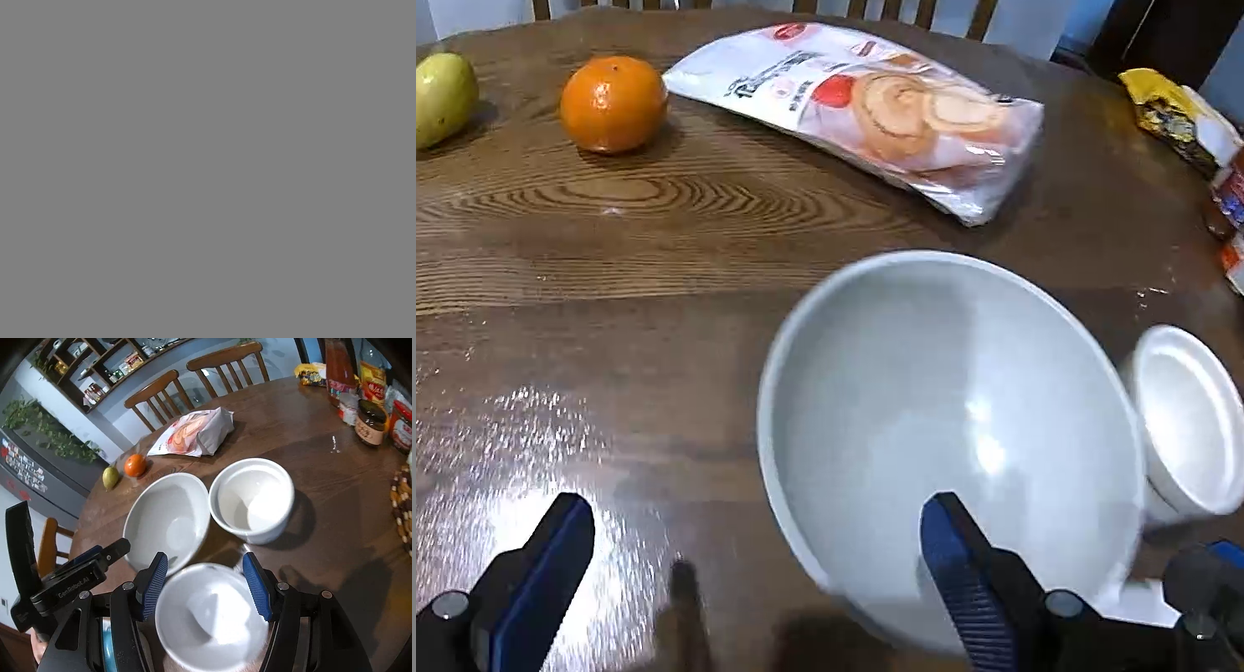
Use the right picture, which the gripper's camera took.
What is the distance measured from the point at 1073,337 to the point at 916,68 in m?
0.211

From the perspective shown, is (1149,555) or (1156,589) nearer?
(1156,589)

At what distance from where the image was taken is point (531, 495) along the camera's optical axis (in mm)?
163

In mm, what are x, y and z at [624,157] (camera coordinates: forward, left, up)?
(267, 116, 105)

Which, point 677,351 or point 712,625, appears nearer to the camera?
point 712,625

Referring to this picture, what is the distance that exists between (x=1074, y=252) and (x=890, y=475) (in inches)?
8.34

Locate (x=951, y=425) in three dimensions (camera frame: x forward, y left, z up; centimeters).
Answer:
(20.8, -5.1, -3.6)

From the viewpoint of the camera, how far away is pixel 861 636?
0.166 metres

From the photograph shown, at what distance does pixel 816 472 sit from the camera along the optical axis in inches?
6.58

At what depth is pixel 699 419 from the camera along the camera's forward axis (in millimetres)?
197

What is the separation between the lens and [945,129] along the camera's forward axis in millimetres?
250

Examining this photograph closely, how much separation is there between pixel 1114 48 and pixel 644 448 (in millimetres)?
3878

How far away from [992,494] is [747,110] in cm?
24.4

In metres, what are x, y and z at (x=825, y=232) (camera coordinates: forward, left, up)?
(0.265, 0.002, 0.054)

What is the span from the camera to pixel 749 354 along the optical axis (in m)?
0.217

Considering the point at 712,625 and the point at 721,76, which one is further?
the point at 721,76

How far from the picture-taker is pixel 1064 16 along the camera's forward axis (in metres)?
1.220

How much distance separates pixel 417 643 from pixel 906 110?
11.36 inches

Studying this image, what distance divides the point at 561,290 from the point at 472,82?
0.575 feet

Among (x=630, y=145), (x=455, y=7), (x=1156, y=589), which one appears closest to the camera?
(x=1156, y=589)

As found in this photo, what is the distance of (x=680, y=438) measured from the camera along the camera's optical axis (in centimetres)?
19.1

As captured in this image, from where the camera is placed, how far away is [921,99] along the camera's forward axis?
261 mm

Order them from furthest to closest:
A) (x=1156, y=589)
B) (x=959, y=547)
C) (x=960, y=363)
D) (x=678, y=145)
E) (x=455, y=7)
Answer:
(x=455, y=7) > (x=678, y=145) > (x=960, y=363) > (x=1156, y=589) > (x=959, y=547)
